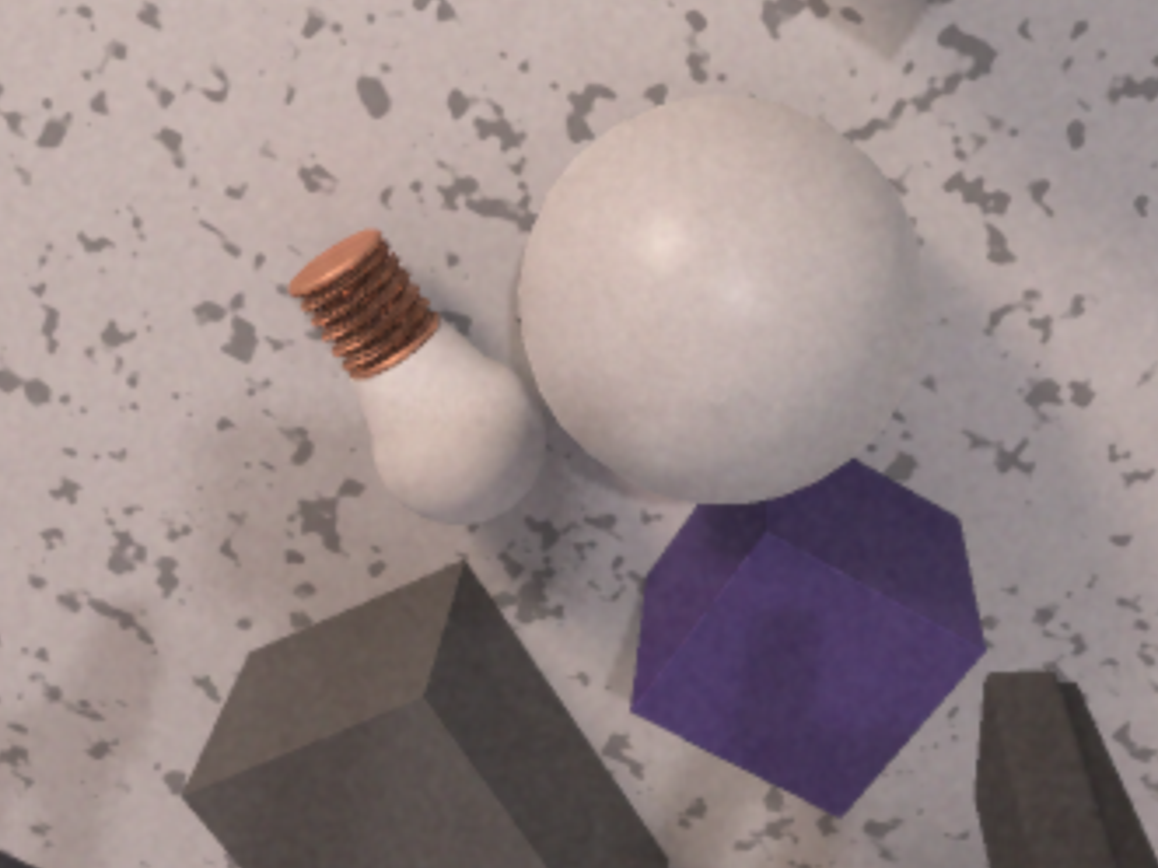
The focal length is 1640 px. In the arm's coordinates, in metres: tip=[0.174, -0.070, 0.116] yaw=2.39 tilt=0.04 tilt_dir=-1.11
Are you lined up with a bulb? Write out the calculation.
Bulb: at (425, 386)
Going straight down, the gripper lands at: (569, 310)
Error right in the image ≈ -0.026 m
Error up in the image ≈ -0.024 m
Image right, in the arm's axes = (cos(yaw), sin(yaw)) = (cos(2.39), sin(2.39)) = (-0.731, 0.683)
Image up, in the arm's axes = (-sin(yaw), cos(yaw)) = (-0.683, -0.731)
Move = error right × image right + error up × image up = -0.026 × (-0.731, 0.683) + (-0.024) × (-0.683, -0.731) = (0.035, 0.000) m
Goal = tip + move = (0.174, -0.070) + (0.035, 0.000) = (0.209, -0.070) m
Length of the move = √(0.035² + 0.000²) = 0.035 m
Lined up (within 0.02 m)? 0.035 ≥ 0.02, so no
